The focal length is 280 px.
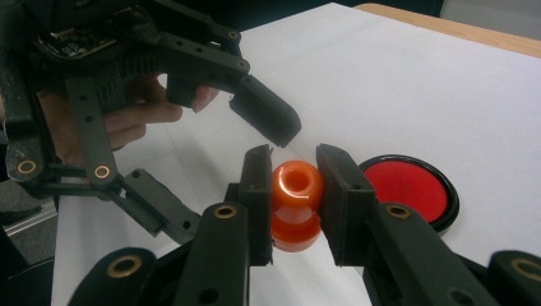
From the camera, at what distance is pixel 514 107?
253mm

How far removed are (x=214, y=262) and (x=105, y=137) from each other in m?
0.080

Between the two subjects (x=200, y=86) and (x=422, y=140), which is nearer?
(x=200, y=86)

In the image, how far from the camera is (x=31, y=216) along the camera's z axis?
42.08 inches

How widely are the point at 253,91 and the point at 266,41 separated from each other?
1.076 feet

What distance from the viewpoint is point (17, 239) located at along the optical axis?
3.295ft

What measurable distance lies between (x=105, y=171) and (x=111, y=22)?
7.0cm

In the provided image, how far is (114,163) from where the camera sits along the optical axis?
0.337 ft

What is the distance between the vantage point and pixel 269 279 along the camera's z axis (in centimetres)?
16.8

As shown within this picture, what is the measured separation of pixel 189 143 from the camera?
0.277 meters

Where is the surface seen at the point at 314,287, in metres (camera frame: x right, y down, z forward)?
(0.026, 0.079, 0.161)

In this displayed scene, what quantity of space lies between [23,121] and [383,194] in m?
0.191

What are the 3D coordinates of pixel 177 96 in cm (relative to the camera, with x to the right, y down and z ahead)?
(-5.4, -3.3, 16.4)

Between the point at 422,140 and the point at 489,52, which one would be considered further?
the point at 489,52

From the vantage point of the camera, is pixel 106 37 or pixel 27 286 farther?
pixel 27 286

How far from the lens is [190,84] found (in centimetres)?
15.7

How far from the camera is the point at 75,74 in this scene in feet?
0.377

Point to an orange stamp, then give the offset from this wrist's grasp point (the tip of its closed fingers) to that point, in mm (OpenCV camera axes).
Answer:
(295,204), offset (-1, 10, -24)
